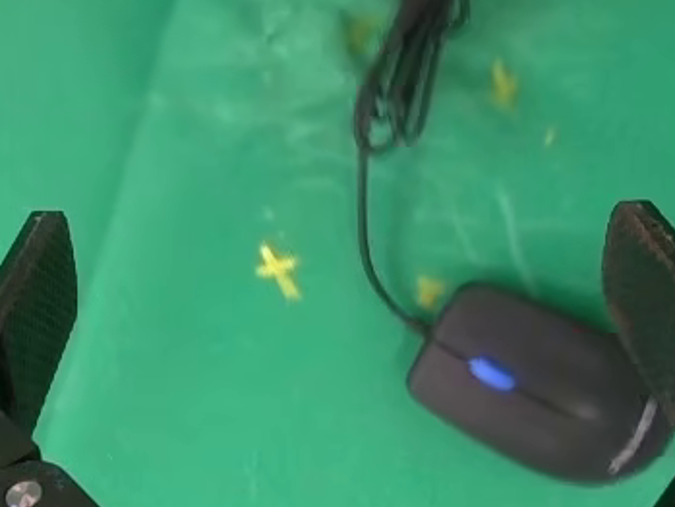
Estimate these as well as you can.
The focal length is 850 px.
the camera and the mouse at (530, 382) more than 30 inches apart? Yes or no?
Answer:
No.
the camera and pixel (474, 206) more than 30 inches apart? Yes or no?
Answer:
No.
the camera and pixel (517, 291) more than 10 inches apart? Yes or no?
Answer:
Yes.
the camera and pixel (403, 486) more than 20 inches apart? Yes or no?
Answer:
No.
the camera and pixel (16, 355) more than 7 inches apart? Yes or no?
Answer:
No.
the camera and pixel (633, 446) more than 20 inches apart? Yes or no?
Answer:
No.
